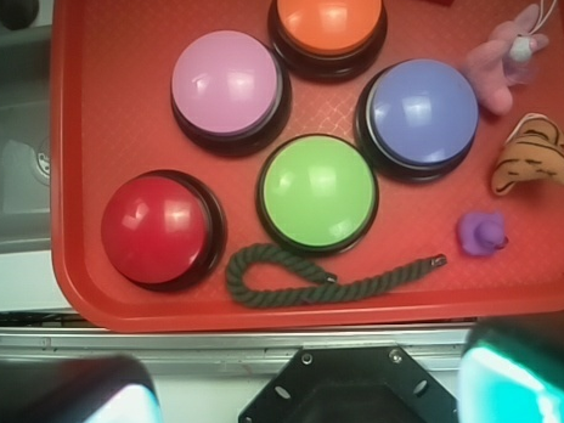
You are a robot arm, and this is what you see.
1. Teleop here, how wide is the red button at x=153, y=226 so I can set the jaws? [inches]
Roughly 2.8 in
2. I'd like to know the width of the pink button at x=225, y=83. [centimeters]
Roughly 7.4 cm
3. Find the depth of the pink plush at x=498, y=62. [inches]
Roughly 10.6 in
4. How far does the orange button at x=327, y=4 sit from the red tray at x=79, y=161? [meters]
Roughly 0.210 m
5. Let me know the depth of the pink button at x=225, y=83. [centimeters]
Roughly 26.4 cm
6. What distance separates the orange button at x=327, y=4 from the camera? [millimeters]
Roughly 265 mm
